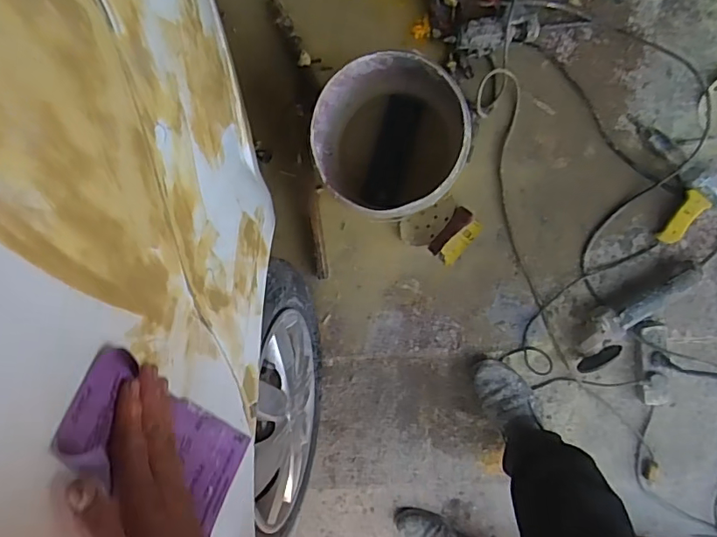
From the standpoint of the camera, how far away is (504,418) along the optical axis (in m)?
1.080

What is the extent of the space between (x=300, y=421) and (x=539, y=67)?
0.852m

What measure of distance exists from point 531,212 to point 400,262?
0.291m

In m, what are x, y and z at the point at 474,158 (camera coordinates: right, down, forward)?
(0.236, -0.223, 1.081)

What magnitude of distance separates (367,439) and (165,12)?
3.122ft

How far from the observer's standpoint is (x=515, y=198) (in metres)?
1.090

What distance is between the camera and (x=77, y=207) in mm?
361

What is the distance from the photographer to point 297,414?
938 mm

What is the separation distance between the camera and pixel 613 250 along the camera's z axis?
42.54 inches

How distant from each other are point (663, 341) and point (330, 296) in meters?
0.688

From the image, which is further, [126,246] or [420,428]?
[420,428]

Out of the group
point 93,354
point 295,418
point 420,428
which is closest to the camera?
point 93,354

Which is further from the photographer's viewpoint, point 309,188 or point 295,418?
point 309,188

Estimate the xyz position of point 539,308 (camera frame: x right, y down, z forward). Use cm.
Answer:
(38.4, 8.7, 110.7)

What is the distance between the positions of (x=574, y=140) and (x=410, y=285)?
1.447 ft

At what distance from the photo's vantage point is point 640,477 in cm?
110.1

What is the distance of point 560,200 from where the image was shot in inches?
42.42

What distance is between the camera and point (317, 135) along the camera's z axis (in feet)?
3.012

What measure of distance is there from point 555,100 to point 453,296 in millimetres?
447

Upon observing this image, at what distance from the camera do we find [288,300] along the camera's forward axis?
90.4 centimetres

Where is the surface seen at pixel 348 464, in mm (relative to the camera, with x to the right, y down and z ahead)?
(-24, 466, 1193)

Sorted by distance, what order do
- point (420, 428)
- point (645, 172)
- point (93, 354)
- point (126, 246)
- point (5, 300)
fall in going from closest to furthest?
1. point (5, 300)
2. point (93, 354)
3. point (126, 246)
4. point (645, 172)
5. point (420, 428)

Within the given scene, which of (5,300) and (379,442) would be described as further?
(379,442)
